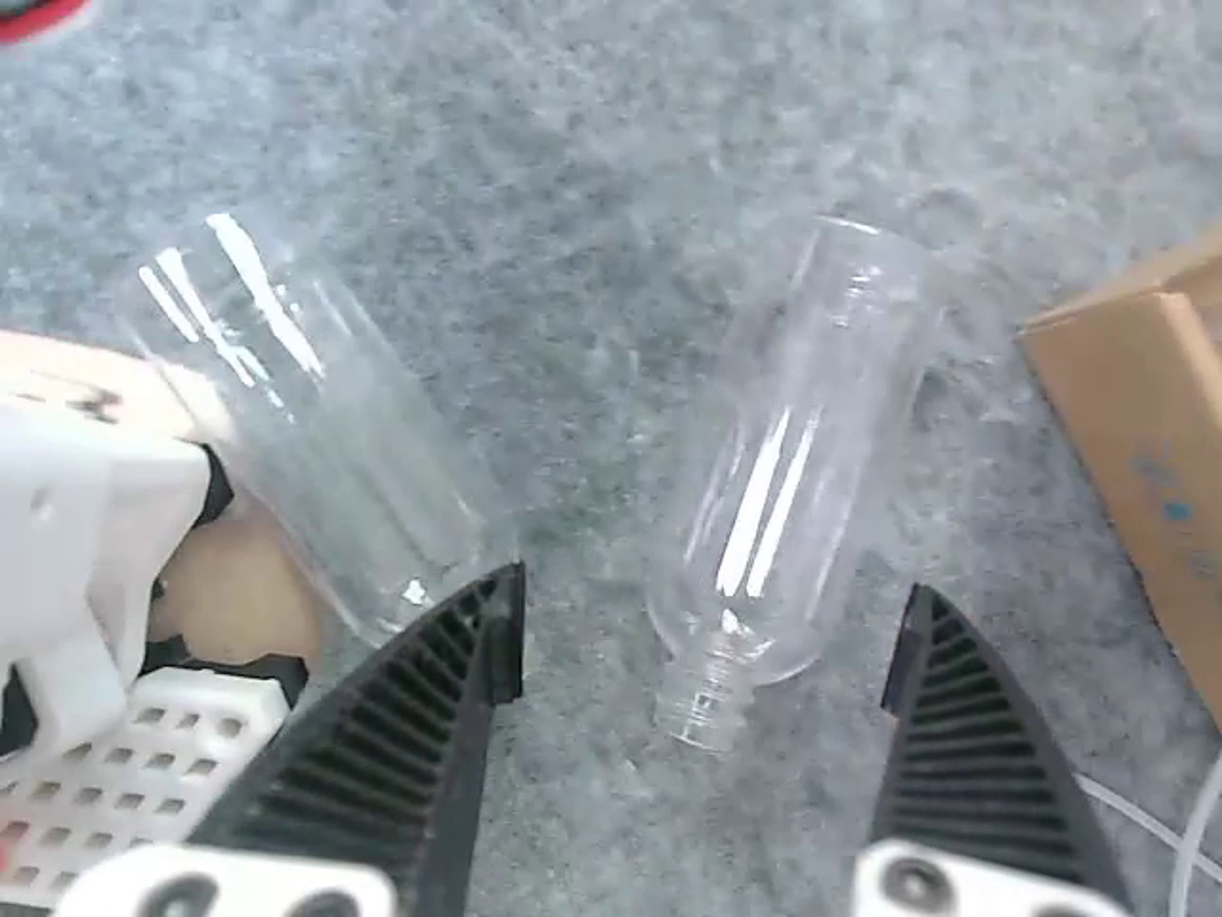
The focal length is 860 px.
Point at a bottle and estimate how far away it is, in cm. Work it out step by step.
Pixel: (799, 425)
Opposite edges: (691, 744), (864, 225)
Apparent size = sqrt((864 - 691)^2 + (744 - 225)^2) = 547 px
Actual size: about 13.7 cm
Depth = focal length * actual size / apparent size = 860 * 13.7 / 547 = 21.5 cm
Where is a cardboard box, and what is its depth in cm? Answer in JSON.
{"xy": [1127, 358], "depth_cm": 18.2}
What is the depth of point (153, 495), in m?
0.16
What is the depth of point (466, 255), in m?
0.21
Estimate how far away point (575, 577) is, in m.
0.21
